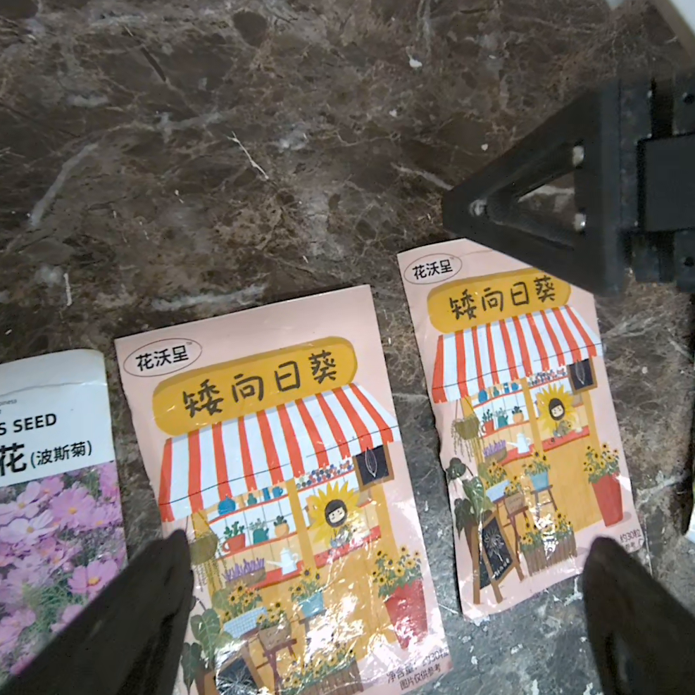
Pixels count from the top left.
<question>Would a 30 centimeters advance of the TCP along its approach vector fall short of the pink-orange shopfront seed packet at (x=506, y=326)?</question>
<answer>nope</answer>
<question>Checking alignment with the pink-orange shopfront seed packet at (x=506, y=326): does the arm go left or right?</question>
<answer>To center on the pink-orange shopfront seed packet at (x=506, y=326), the arm must translate right.</answer>
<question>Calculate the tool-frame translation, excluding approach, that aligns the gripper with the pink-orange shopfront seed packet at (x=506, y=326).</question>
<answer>To line the gripper up with the pink-orange shopfront seed packet at (x=506, y=326) in its own frame, it should move 6.7 centimeters to the right and 3.7 centimeters down.</answer>
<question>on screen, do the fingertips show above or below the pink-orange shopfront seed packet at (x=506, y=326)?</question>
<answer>The fingertips appear below the pink-orange shopfront seed packet at (x=506, y=326) in the picture.</answer>
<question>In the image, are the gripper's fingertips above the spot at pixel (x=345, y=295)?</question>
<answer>Nope.</answer>
